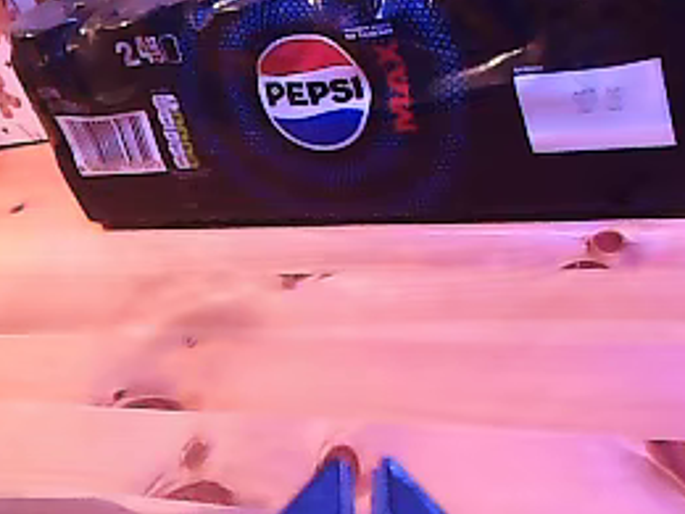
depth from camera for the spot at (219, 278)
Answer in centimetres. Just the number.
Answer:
58.2
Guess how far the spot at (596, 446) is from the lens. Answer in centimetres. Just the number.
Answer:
40.6
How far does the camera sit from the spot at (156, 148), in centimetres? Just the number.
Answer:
60.7
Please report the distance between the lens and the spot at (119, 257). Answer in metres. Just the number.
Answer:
0.635
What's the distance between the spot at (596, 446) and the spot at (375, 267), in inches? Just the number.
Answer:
6.5
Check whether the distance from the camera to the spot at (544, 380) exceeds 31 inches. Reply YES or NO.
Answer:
NO.
